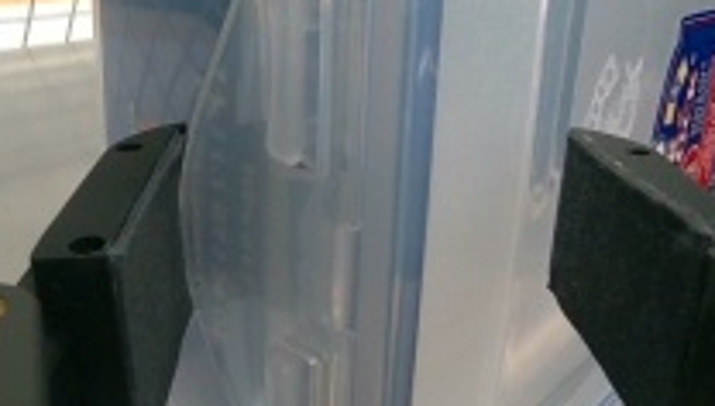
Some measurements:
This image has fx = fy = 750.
camera range to the spot at pixel (42, 190):
34.3 cm.
depth reading for the spot at pixel (486, 111):
10.6 cm.
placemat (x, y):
Not found.
